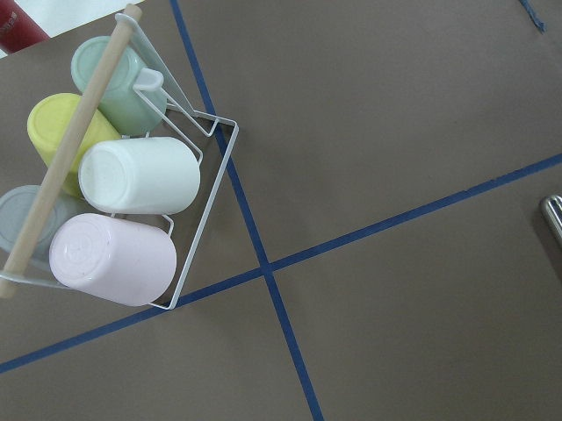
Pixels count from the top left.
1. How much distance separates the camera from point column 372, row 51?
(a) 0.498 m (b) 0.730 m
a
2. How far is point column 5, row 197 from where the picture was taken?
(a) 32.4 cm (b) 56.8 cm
a
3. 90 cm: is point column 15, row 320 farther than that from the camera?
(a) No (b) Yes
a
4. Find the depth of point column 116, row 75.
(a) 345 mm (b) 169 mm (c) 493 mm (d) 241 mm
a
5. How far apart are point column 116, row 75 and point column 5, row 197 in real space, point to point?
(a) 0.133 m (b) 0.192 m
a
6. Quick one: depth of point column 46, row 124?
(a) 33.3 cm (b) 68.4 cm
a
